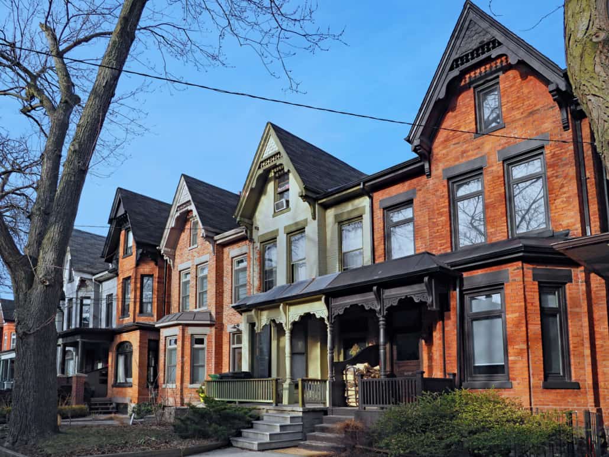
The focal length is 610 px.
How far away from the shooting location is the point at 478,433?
10.9 m

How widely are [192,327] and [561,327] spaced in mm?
16493

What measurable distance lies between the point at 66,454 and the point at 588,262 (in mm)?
11154

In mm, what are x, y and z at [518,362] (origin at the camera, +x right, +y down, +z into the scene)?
(4642, 2894, 13148)

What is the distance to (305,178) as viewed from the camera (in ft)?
68.4

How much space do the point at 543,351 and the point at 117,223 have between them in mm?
25277

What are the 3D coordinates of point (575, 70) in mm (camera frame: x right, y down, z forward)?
(2449, -1426, 5484)

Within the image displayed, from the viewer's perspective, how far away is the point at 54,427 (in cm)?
1445

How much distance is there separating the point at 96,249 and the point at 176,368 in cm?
1957

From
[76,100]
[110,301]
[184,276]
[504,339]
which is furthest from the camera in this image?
[110,301]

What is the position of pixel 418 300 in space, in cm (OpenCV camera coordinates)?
(274, 174, 1463)

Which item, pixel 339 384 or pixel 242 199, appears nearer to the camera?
pixel 339 384

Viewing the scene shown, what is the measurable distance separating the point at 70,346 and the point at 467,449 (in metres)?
30.2

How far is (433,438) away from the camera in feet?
35.5

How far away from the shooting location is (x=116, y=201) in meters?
33.2

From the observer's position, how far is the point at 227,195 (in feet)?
102

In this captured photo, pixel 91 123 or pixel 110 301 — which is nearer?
pixel 91 123

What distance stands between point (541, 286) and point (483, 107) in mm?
5130

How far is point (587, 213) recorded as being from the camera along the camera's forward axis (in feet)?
43.9

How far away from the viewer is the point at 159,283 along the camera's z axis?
3062 centimetres

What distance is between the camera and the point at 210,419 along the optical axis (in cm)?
1589

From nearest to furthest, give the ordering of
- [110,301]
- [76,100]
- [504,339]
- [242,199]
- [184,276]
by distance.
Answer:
[504,339]
[76,100]
[242,199]
[184,276]
[110,301]

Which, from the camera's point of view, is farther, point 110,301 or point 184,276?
point 110,301
